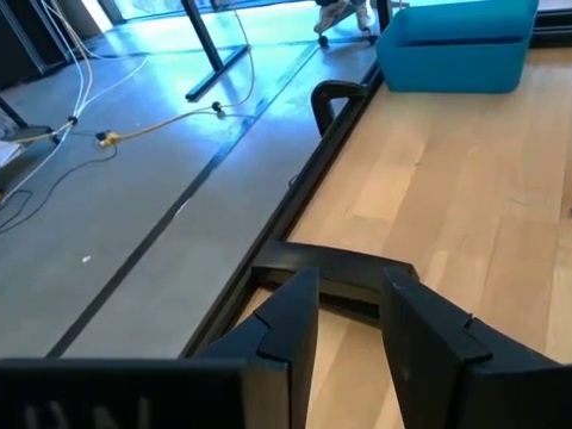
In this image, the depth of the surface at (69, 93) is roughly 3.59m.
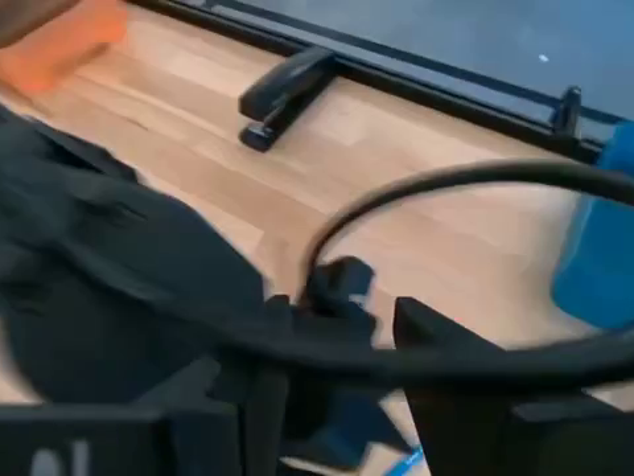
In this image, the depth of the surface at (511, 124) is roughly 0.47m.
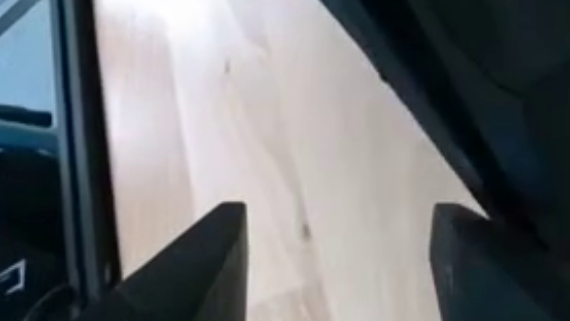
In this image, the depth of the surface at (309, 219) is roughly 0.21m.
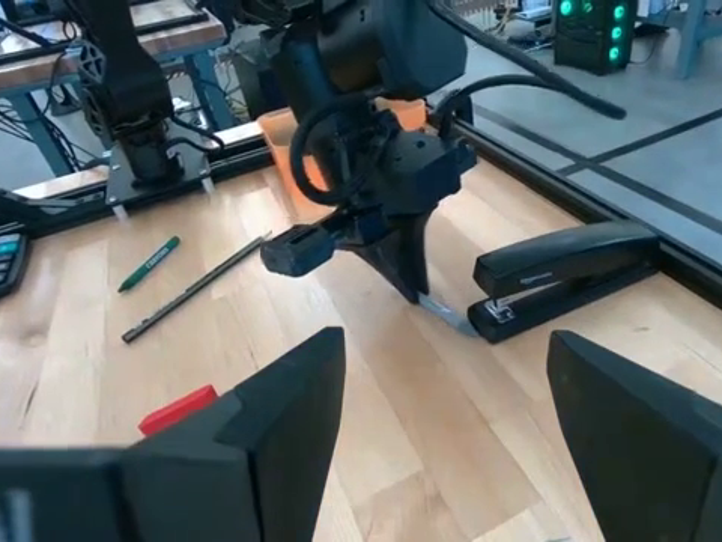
In this image, the depth of the surface at (87, 210) is roughly 0.61m.
